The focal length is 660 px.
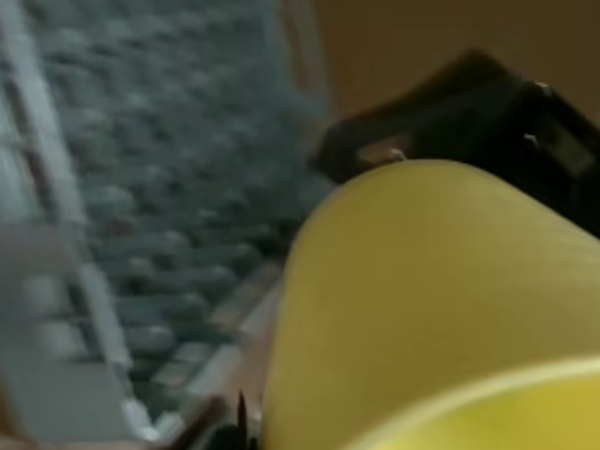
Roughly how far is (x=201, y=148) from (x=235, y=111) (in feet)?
0.27

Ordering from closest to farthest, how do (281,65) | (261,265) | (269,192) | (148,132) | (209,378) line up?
(209,378) → (148,132) → (261,265) → (269,192) → (281,65)

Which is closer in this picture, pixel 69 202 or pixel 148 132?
pixel 69 202

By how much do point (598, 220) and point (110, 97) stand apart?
0.43 metres

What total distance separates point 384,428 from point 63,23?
1.644 ft

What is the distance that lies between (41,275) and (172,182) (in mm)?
226

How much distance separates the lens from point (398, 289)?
90mm

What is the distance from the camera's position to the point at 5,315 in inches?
16.19

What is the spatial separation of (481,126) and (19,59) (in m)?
0.26

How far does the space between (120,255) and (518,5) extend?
0.57 m

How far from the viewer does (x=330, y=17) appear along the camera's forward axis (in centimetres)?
88.3

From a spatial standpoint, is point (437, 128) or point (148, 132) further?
point (148, 132)

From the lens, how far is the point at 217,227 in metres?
0.65

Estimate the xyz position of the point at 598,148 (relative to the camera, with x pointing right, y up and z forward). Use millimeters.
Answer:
(92, 24, 207)

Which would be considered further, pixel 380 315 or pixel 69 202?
pixel 69 202

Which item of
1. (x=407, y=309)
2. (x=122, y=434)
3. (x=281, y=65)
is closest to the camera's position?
(x=407, y=309)

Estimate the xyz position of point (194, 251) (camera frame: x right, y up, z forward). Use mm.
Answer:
(-100, -25, 613)

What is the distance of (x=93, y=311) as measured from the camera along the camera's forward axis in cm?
38.8

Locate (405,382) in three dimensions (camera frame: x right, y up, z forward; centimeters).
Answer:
(1.1, -1.7, 7.2)

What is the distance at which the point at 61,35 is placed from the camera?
1.621 feet

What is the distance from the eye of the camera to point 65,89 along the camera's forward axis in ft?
1.63

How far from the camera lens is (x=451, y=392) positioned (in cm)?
6.8

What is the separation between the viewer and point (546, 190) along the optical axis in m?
0.22
